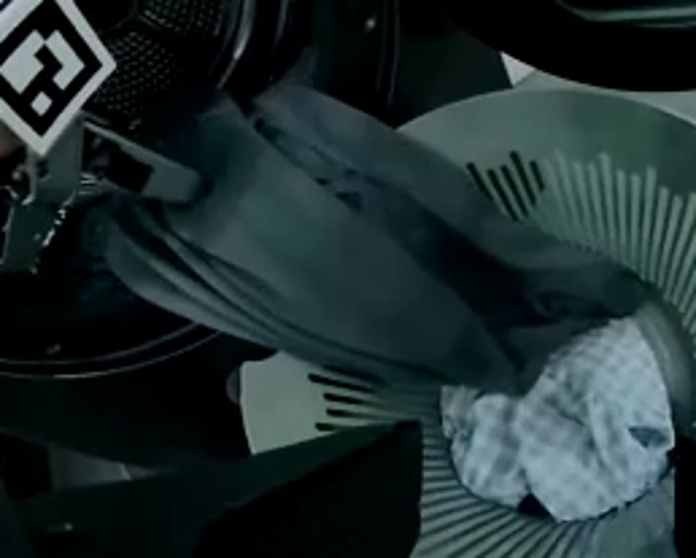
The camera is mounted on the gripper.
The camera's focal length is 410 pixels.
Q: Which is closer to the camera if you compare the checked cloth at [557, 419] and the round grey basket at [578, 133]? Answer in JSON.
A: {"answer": "round grey basket"}
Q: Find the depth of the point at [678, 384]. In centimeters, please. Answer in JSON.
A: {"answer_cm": 32.3}
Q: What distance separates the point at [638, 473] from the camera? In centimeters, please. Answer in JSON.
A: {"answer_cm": 28.0}
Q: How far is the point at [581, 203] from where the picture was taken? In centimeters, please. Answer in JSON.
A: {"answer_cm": 32.9}
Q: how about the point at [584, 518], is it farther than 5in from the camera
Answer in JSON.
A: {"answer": true}
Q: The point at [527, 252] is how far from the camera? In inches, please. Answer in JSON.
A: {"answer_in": 16.0}
